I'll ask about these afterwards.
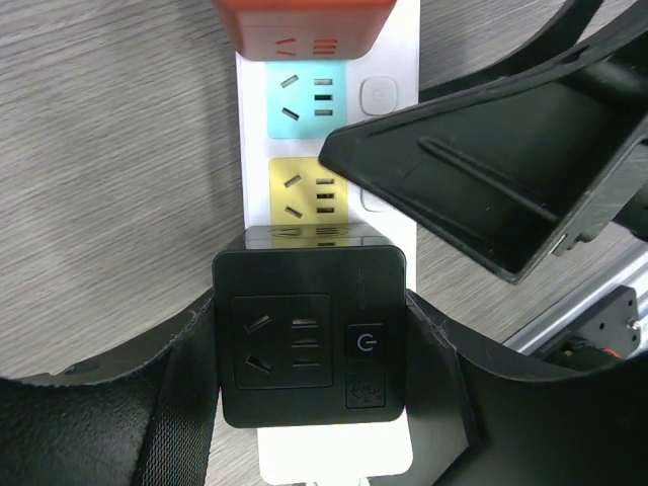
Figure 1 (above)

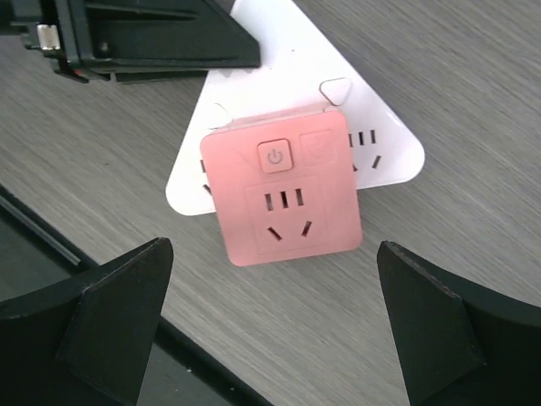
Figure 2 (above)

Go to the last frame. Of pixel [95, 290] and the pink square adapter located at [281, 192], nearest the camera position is pixel [95, 290].
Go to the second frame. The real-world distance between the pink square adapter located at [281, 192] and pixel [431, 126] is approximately 12.0 cm.
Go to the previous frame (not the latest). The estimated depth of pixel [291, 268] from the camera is 11.8 cm.
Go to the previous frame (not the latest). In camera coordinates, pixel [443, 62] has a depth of 23.8 cm.
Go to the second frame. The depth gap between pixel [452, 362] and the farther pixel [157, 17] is 8.0 cm.
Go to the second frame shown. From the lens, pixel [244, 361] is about 25.5 cm away.
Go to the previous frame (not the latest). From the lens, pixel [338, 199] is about 17.5 cm away.
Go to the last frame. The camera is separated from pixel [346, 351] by 24.4 cm.
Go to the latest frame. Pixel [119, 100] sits 24.6 cm from the camera.
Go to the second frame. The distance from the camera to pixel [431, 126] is 22.0 cm.
